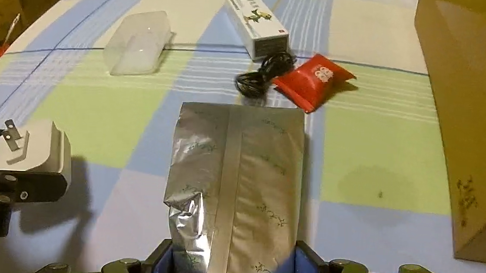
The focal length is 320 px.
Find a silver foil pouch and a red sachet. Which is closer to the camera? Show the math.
Silver foil pouch: at (233, 193), depth ~ 13.4 cm
Red sachet: at (312, 82), depth ~ 25.6 cm
Comparison: 13.4 < 25.6
Answer: silver foil pouch
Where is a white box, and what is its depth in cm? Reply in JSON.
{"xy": [264, 35], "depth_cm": 28.7}
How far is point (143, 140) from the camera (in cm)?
24.9
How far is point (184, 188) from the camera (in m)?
0.135
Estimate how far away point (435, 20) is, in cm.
25.2
